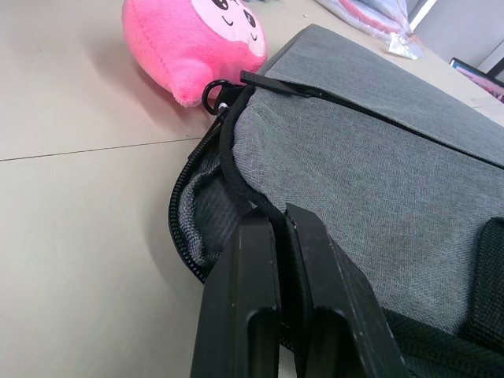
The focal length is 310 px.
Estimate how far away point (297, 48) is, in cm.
20.5
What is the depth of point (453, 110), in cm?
20.7
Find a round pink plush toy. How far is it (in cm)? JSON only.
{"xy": [190, 43], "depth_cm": 16.5}
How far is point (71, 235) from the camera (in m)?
0.107
